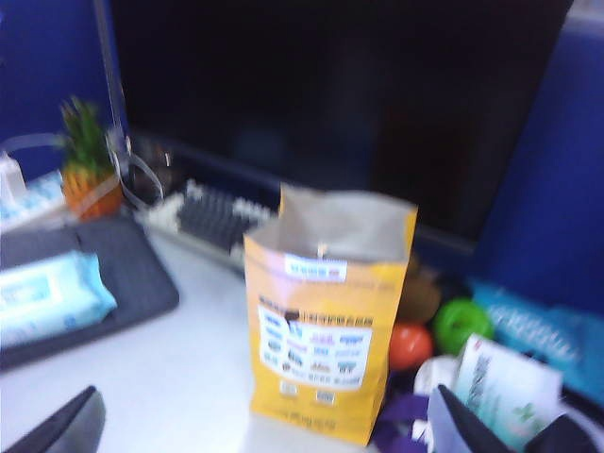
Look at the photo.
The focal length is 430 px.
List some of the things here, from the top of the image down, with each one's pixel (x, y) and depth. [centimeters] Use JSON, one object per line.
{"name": "black monitor", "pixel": [427, 104], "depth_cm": 50.9}
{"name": "toy pineapple", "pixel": [92, 189], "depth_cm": 78.0}
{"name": "computer keyboard", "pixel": [213, 222], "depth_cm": 80.2}
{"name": "black tray", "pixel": [131, 271], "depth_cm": 70.0}
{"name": "yellow paper bag", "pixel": [324, 277], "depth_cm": 37.2}
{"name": "blue wet wipes pack", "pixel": [53, 296], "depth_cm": 58.0}
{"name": "green apple", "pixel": [453, 324], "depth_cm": 57.3}
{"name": "blue wet wipes pack", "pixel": [570, 341], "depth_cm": 60.2}
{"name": "red tomato", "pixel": [411, 344], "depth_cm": 57.1}
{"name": "white green package", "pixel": [516, 395], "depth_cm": 47.2}

